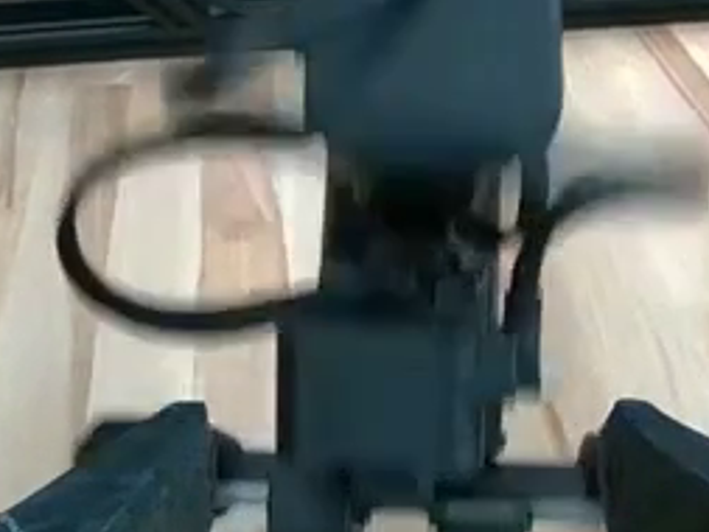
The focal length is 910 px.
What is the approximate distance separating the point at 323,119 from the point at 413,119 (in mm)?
21

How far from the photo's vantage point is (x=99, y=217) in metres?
0.465

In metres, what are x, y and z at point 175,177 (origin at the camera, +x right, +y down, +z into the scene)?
(-0.097, -0.047, 0.490)

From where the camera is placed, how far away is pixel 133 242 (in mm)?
450

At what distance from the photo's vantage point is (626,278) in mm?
426

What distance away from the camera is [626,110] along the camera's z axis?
0.532m

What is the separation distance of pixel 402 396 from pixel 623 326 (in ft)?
0.722

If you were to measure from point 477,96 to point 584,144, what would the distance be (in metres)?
0.320

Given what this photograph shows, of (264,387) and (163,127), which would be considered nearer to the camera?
(264,387)

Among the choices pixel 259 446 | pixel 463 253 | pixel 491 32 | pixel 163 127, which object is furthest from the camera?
pixel 163 127

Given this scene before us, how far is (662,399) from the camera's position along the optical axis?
37.1cm

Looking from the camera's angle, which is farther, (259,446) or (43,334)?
(43,334)

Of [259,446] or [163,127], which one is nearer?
[259,446]

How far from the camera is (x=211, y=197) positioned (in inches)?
18.78

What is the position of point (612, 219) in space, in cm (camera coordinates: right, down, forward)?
(12.8, -2.3, 45.9)

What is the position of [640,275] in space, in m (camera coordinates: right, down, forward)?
(0.132, 0.005, 0.426)

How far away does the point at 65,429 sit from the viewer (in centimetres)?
36.1

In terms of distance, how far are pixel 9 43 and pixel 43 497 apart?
1.829 feet

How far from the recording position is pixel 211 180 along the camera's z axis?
488mm

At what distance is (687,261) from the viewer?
1.425 feet

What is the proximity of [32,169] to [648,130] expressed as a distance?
1.123 feet

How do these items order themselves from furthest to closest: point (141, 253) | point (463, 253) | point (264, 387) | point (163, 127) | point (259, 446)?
point (163, 127), point (141, 253), point (264, 387), point (259, 446), point (463, 253)

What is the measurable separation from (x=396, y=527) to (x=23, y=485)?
14.2 centimetres
